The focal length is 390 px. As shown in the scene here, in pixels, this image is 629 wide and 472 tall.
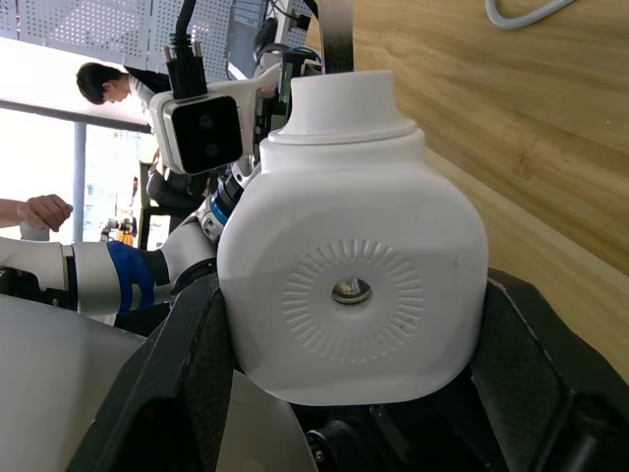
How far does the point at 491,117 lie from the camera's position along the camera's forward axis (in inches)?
12.24

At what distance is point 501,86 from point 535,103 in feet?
0.117

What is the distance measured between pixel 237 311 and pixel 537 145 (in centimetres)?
27.6

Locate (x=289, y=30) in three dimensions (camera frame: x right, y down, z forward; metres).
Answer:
(-0.051, -0.431, 0.809)

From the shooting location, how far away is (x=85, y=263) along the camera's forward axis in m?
0.314

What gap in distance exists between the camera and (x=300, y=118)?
80 millimetres

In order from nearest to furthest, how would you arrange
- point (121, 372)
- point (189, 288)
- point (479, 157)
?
point (121, 372) → point (189, 288) → point (479, 157)

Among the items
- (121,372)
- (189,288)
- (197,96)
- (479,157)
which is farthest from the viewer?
(479,157)

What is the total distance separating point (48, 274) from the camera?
0.296m

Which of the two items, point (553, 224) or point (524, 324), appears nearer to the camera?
point (524, 324)

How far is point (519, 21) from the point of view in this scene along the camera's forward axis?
28.4 centimetres

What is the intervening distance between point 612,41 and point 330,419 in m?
0.368

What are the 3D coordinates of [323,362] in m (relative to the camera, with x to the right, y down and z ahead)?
(0.002, 0.030, 0.089)

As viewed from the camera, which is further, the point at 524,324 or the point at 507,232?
the point at 507,232

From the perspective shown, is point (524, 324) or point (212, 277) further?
point (212, 277)

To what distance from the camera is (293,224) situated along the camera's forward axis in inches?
2.99

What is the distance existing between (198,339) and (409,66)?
403mm

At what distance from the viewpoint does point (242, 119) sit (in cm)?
26.8

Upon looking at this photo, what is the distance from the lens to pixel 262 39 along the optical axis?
88.5cm

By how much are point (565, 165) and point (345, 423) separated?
276mm

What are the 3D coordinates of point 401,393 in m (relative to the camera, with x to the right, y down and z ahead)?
(0.021, 0.038, 0.092)

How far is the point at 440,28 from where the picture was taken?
1.183 ft

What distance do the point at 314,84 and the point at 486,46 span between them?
30.7 centimetres
